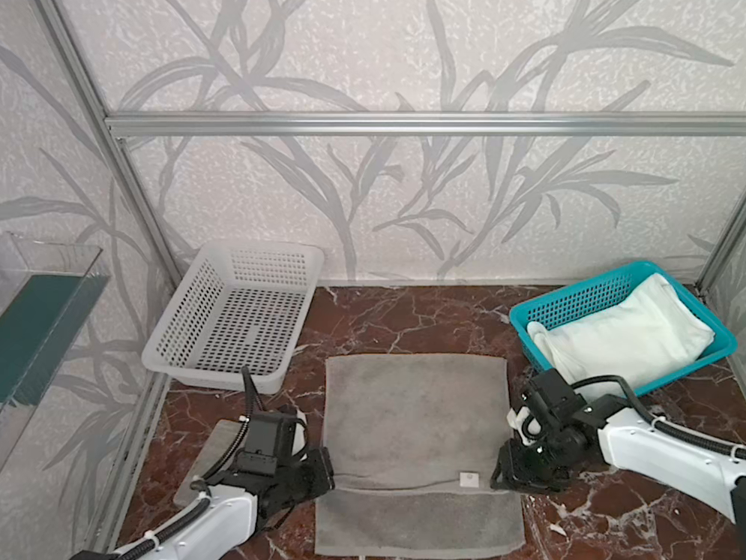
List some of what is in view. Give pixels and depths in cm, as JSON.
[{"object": "grey folded towel", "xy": [411, 439], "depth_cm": 98.5}, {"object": "grey plastic basket", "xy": [241, 308], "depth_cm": 120.4}, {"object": "teal plastic basket", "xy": [588, 296], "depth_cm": 112.9}]
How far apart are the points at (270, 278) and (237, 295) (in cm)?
8.2
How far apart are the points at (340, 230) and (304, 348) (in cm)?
26.5
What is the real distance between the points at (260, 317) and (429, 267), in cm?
38.9
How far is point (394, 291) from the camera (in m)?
1.24
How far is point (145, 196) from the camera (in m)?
1.08
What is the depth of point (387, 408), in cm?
102.6
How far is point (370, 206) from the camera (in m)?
1.14
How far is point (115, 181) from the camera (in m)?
1.03
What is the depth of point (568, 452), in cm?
69.1
